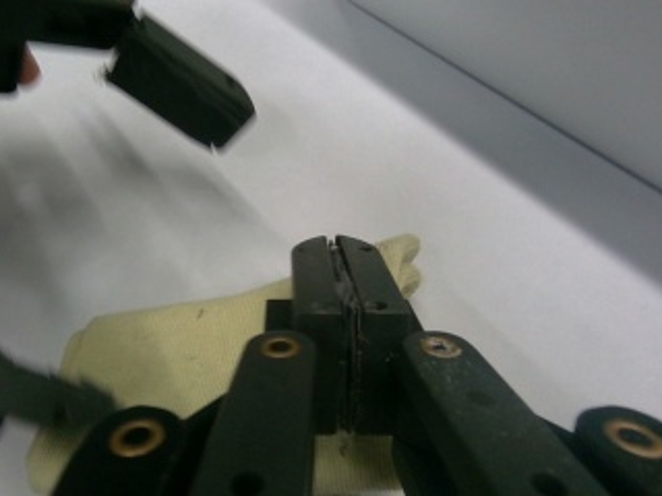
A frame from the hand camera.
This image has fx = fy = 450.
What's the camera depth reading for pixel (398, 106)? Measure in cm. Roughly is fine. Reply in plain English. The camera is separated from pixel (398, 106) by 18 cm.
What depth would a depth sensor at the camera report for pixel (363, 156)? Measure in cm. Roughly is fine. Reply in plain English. The distance between the lens and pixel (363, 156) is 17 cm.
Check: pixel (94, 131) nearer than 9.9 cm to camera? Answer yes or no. no
